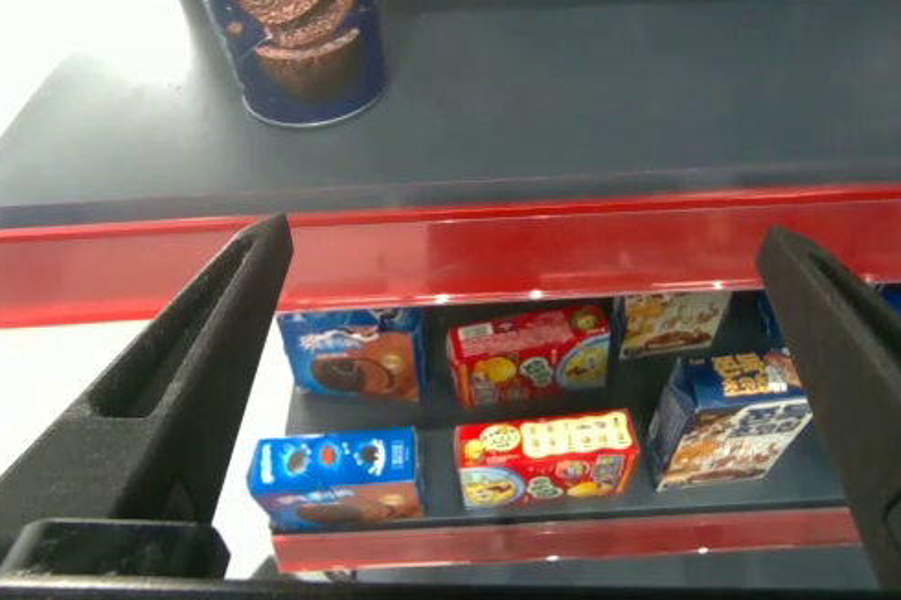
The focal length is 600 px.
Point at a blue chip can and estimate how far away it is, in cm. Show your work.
Pixel: (296, 30)
Endpoints: (224, 34), (377, 16)
Size in pixels = √((377 - 224)² + (34 - 16)²) = 154 px
Actual size ≈ 5.9 cm
Distance = focal length · actual size / size in pixels = 600 · 5.9 / 154 = 23.0 cm
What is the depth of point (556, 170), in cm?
22.9
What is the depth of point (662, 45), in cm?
28.9
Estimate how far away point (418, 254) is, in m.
0.228
